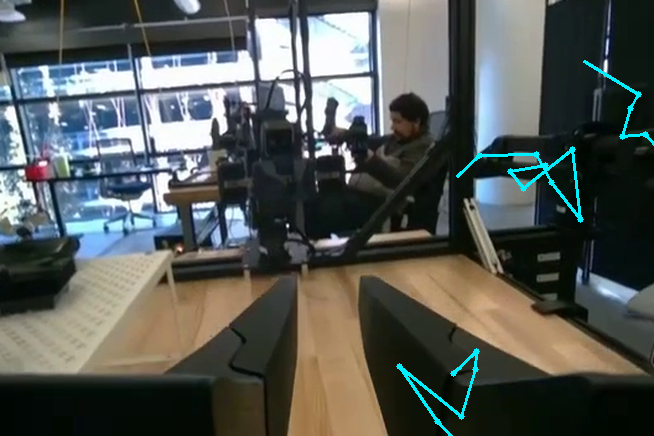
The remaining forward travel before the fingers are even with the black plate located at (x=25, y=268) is 22.2 cm.
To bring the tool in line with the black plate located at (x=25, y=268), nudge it left.
